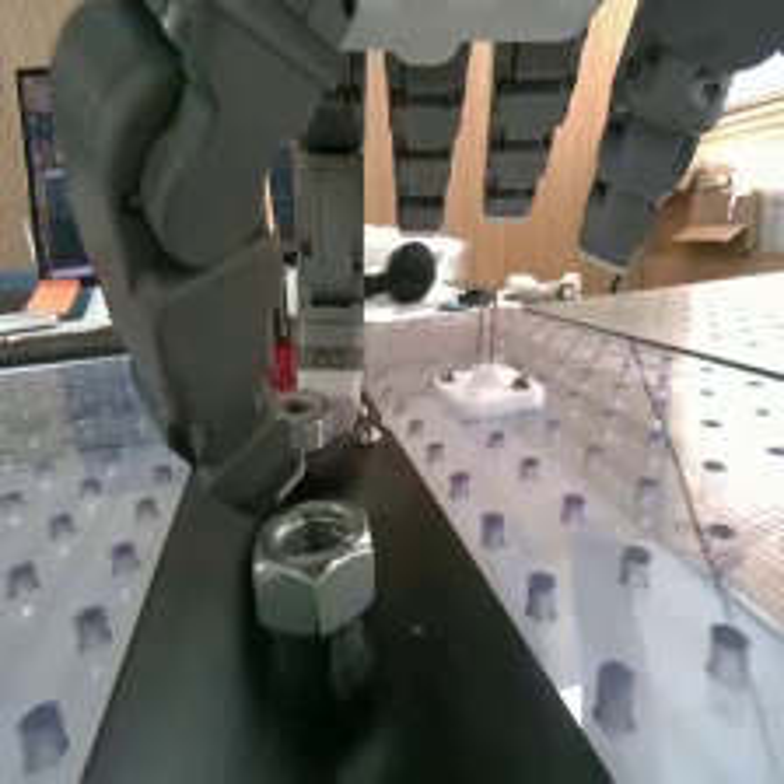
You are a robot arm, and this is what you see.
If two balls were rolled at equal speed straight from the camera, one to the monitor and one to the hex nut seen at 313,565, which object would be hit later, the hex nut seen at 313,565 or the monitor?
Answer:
the monitor
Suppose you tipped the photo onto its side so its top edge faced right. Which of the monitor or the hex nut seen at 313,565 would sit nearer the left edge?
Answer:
the hex nut
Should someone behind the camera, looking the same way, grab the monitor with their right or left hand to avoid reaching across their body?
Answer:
left
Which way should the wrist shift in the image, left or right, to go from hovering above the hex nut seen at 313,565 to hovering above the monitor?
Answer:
left
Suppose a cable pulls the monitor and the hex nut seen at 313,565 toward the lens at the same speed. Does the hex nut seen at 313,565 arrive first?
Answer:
yes
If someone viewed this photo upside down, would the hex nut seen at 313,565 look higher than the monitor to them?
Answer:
yes
